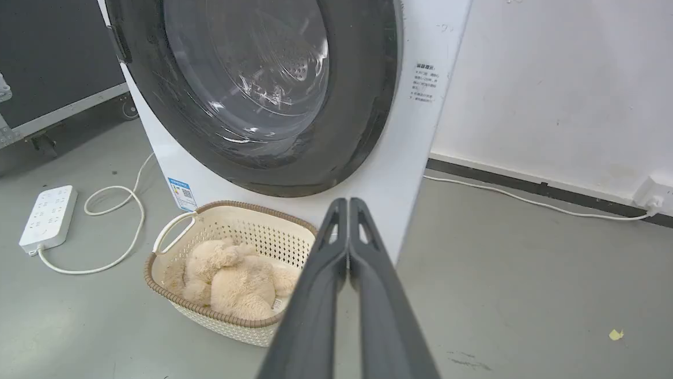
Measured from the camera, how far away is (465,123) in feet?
2.929

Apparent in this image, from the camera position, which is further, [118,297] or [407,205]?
[118,297]

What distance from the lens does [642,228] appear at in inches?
32.18

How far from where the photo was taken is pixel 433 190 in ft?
3.129

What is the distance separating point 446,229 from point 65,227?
1.057 metres

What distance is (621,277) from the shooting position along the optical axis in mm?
686

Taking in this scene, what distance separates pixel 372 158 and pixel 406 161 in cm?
5.4

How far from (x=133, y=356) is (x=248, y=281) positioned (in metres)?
0.262

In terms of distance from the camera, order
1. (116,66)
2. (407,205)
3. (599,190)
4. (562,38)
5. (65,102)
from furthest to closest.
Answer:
(116,66) > (65,102) > (599,190) > (562,38) > (407,205)

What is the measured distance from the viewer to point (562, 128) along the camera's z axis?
79.1 centimetres

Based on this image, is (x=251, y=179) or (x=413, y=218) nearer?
(x=251, y=179)

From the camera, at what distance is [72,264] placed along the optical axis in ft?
2.220

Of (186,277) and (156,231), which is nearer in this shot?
(186,277)

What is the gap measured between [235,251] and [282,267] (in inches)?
6.04

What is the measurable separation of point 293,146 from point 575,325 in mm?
712

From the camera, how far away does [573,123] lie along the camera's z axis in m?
0.773

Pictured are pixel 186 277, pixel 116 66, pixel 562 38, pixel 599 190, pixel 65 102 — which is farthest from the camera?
pixel 116 66

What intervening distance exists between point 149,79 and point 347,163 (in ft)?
1.276

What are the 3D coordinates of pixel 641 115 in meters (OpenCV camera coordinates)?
(0.806, -0.195, 0.698)

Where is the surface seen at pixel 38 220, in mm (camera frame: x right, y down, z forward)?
(-815, 85, 750)

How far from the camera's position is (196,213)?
1.999 feet

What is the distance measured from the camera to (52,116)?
0.947m

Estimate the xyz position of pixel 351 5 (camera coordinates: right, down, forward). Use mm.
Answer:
(17, -202, 308)
